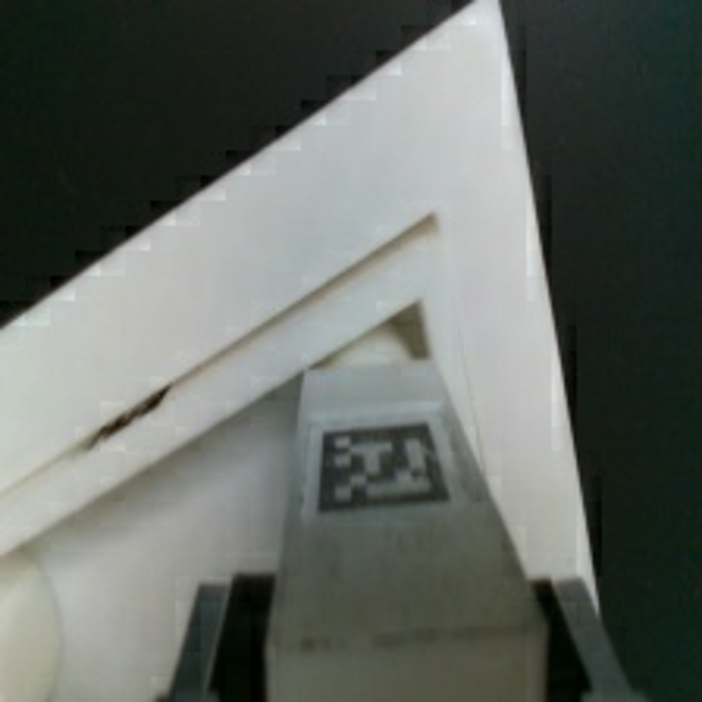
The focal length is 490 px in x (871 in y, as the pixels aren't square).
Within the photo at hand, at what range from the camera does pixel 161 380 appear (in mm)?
111

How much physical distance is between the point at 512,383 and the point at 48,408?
10.4 cm

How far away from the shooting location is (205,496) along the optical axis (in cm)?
14.2

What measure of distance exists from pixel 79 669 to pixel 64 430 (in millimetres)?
61

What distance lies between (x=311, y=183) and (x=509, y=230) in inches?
1.67

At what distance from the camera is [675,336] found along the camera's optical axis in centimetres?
13.9

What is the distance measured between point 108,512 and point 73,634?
1.02 inches

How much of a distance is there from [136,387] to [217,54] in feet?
0.173

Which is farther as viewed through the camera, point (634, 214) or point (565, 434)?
point (634, 214)

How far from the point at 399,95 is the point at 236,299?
4.3 cm

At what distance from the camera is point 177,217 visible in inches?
4.17

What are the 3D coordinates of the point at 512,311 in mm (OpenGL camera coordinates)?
(34, 4, -108)

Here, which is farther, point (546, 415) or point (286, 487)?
point (286, 487)

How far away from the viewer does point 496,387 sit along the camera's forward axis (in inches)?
4.34

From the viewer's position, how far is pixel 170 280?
0.353ft

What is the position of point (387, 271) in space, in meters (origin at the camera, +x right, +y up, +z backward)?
(0.007, 0.009, -0.107)

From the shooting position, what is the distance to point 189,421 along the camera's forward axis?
112 mm

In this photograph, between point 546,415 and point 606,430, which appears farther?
point 606,430

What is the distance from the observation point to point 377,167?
0.104 m

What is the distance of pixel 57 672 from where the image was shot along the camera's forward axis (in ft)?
0.473

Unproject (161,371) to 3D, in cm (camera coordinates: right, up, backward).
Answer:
(-4.3, -0.3, -11.0)
